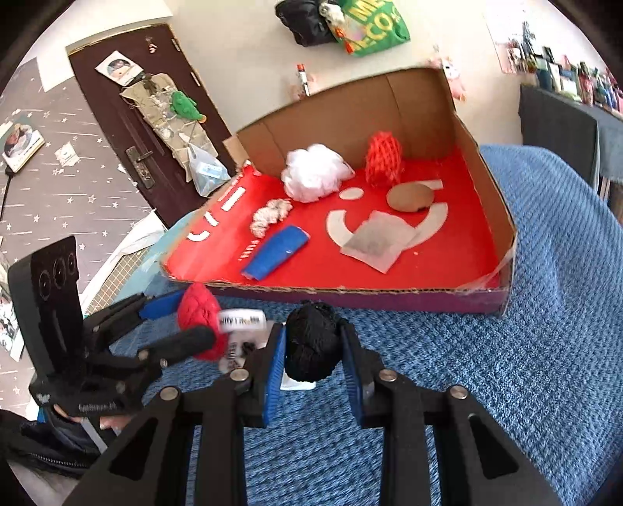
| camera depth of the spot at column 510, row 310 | 11.9 centimeters |
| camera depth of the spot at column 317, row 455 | 11.3 centimeters |
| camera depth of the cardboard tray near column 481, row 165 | 12.8 centimeters |
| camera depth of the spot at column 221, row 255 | 31.6 centimeters |
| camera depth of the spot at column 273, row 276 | 24.2 centimeters |
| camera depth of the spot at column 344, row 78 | 92.9 centimeters |
